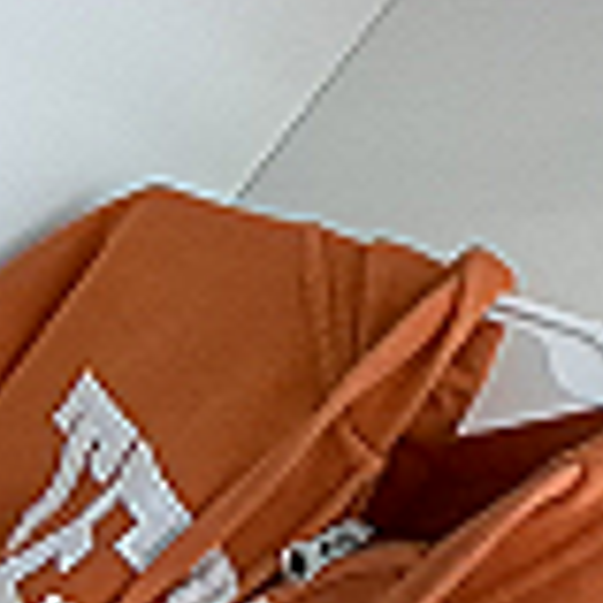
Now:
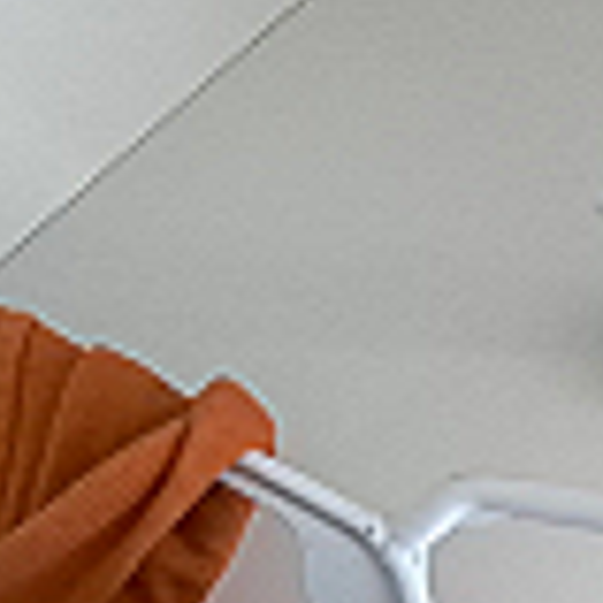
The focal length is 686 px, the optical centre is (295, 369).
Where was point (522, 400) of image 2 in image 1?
out of view
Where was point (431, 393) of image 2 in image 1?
out of view
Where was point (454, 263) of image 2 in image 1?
out of view
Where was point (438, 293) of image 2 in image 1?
out of view
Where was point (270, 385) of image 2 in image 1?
[498, 244]
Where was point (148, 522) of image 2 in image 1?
[456, 329]
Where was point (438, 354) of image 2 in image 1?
out of view
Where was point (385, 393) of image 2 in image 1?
[593, 238]
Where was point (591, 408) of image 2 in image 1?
out of view
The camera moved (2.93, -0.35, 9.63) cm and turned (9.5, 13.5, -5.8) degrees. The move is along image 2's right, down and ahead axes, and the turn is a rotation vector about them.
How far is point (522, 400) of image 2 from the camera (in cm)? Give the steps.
Match in image 1: out of view, so can't triangulate
Depth by eye ≈ 22.3 cm
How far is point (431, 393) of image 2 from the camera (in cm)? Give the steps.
Match in image 1: out of view, so can't triangulate
Depth by eye ≈ 23.4 cm
